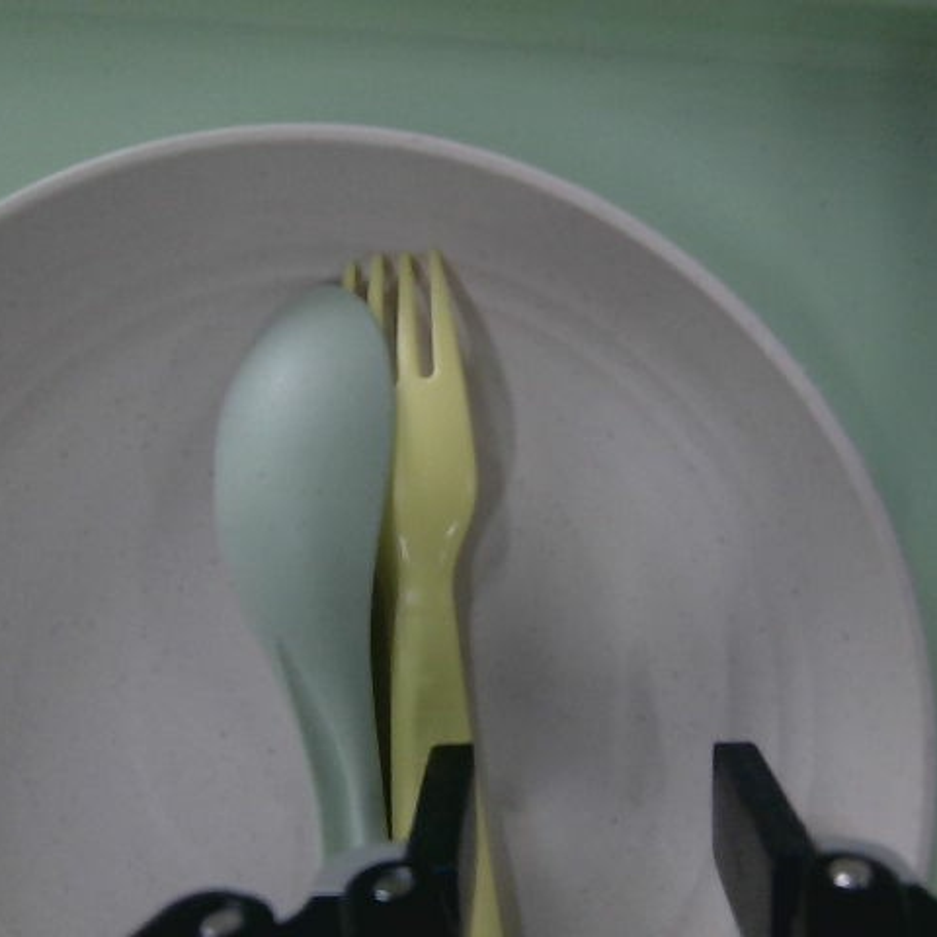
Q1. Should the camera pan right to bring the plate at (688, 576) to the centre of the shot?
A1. yes

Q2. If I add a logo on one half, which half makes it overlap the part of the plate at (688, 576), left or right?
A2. right

